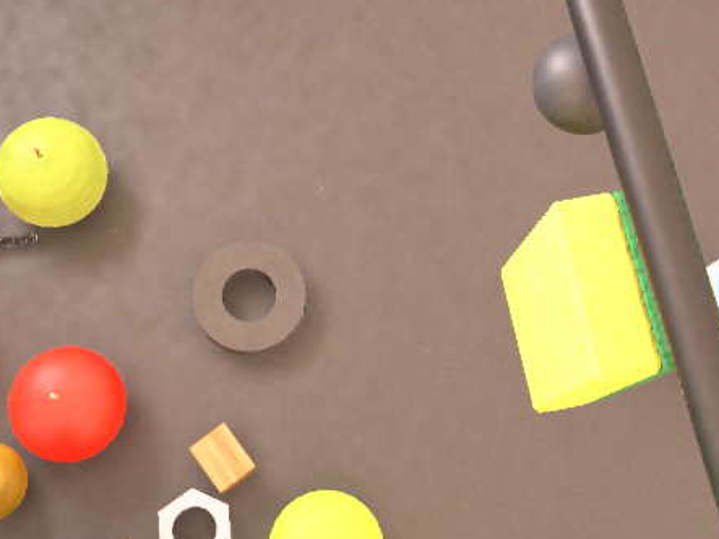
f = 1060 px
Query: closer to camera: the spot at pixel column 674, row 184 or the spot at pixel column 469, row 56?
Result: spot at pixel column 674, row 184
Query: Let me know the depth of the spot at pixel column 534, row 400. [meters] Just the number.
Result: 0.459
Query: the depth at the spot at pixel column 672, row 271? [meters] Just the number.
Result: 0.344
